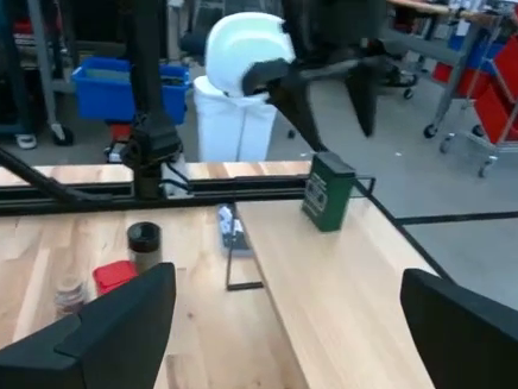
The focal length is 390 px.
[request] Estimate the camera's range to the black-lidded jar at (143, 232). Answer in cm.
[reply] It's 49.8 cm away.
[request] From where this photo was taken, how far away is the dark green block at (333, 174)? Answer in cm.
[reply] The camera is 43.3 cm from the dark green block at (333, 174).
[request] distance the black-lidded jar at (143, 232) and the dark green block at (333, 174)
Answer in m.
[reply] My estimate is 0.251 m.
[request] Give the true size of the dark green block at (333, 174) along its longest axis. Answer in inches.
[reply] Around 3.5 in, longest side.
